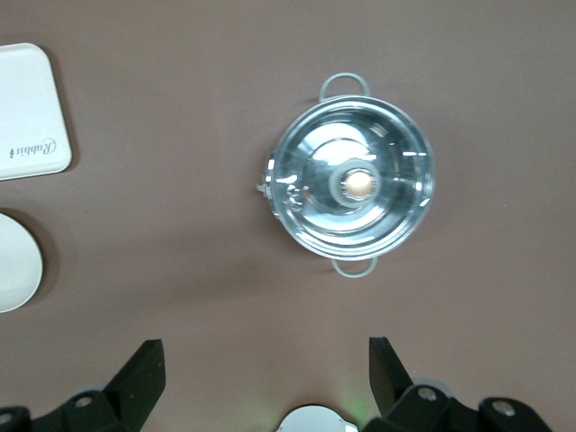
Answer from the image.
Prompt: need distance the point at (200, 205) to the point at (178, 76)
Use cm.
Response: 23.2 centimeters or so.

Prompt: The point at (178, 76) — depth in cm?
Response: About 60.9 centimeters from the camera.

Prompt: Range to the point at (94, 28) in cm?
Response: Roughly 59.4 centimeters.

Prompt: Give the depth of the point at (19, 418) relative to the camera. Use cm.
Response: It's roughly 9.6 centimeters from the lens.

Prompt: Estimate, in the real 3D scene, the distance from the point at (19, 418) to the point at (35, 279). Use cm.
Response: About 69.4 centimeters, straight-line.

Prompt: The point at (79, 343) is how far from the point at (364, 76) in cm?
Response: Somewhere around 75.4 centimeters.

